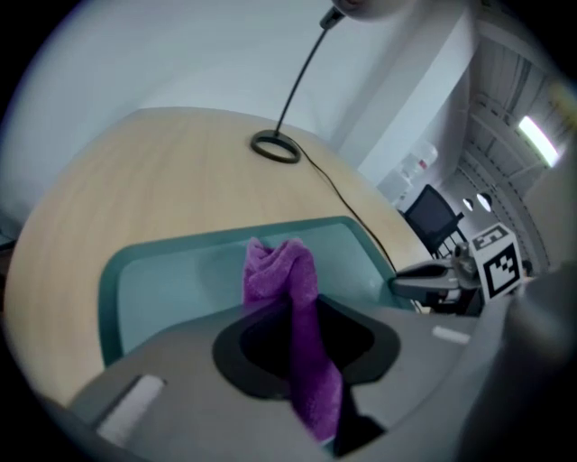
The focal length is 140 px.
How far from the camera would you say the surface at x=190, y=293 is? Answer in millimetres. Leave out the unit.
91

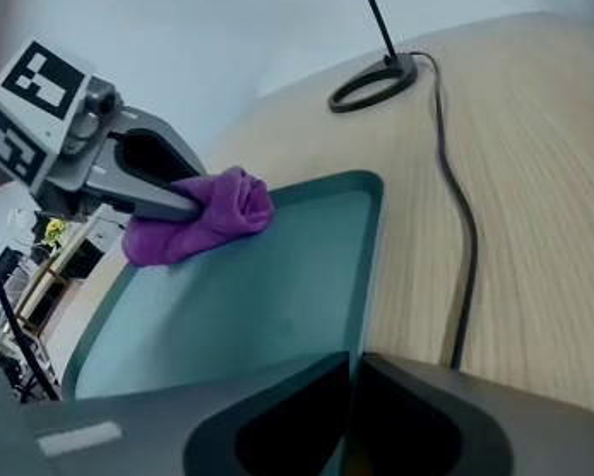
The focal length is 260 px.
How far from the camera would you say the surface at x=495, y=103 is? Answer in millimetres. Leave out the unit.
178

